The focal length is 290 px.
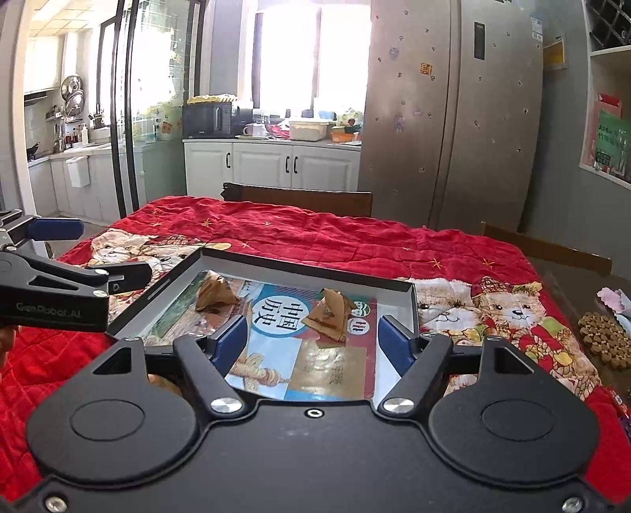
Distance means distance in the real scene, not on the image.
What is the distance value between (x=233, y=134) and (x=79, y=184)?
175.0 centimetres

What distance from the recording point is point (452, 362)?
3.23 inches

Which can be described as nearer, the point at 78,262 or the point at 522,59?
the point at 78,262

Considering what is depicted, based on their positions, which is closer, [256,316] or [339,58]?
[256,316]

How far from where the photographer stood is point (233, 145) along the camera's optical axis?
1926 millimetres

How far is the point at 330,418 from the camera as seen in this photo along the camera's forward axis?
0.053m

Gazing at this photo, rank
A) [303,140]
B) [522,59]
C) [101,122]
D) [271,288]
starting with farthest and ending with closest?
1. [101,122]
2. [303,140]
3. [522,59]
4. [271,288]

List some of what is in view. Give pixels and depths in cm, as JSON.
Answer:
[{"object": "red quilt", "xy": [355, 241], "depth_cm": 56.8}]

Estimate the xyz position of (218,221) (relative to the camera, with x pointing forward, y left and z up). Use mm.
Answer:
(616, 207, 59)

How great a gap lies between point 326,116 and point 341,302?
197.4 cm

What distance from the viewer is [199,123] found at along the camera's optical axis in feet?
6.430

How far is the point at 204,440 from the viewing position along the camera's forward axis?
0.044 metres

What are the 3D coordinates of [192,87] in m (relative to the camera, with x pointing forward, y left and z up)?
(2.076, 1.031, 1.374)

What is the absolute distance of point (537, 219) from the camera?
1.172 metres

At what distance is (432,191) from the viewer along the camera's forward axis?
4.483 feet

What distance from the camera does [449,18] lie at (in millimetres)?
969

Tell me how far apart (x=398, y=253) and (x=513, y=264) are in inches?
9.85

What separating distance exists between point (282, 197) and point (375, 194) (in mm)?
708
